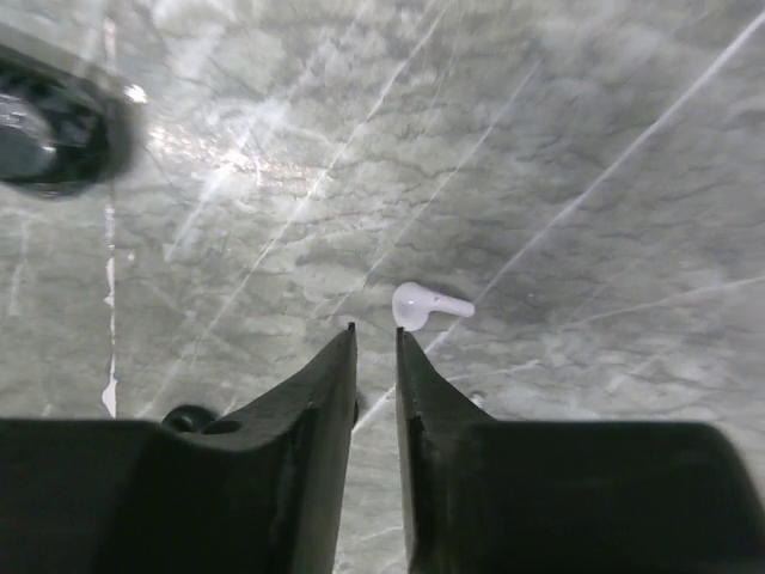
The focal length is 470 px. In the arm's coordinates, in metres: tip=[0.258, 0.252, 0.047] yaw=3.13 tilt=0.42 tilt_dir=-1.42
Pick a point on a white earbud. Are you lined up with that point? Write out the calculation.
White earbud: pixel (415, 301)
Going straight down, the gripper lands at: (385, 288)
Error right in the image: about 0.011 m
Error up in the image: about -0.006 m
Image right, in the arm's axes = (cos(yaw), sin(yaw)) = (cos(3.13), sin(3.13)) = (-1.000, 0.012)
Image up, in the arm's axes = (-sin(yaw), cos(yaw)) = (-0.012, -1.000)
Move = error right * image right + error up * image up = 0.011 * (-1.000, 0.012) + (-0.006) * (-0.012, -1.000) = (-0.011, 0.006) m
New position = tip + move = (0.258, 0.252) + (-0.011, 0.006) = (0.247, 0.258) m
Distance to move = sqrt((-0.011)^2 + 0.006^2) = 0.013 m
Lined up (within 0.02 m)? 0.013 < 0.02, so yes
